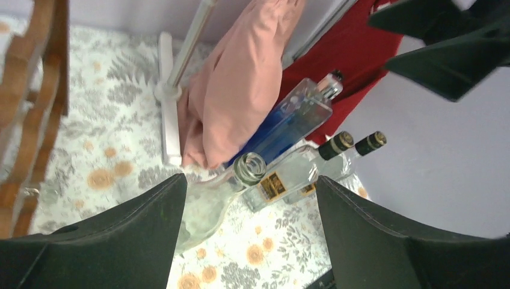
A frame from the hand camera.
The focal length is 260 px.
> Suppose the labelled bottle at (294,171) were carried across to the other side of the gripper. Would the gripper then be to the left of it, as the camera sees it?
No.
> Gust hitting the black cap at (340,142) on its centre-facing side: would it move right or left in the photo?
Right.
